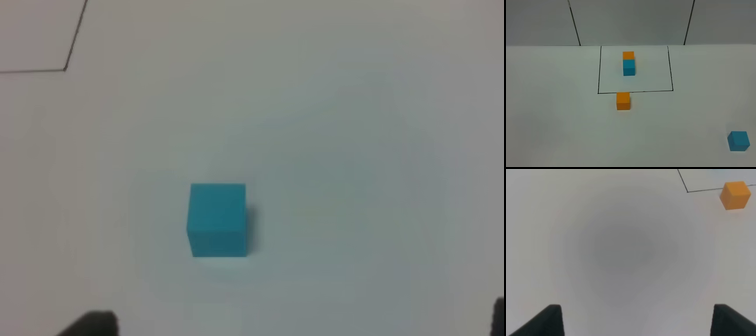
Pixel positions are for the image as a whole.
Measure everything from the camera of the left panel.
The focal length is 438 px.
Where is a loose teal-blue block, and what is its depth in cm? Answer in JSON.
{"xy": [217, 219], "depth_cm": 32.8}
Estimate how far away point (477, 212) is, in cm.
38.7
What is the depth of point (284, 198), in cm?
39.2
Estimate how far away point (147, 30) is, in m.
0.532
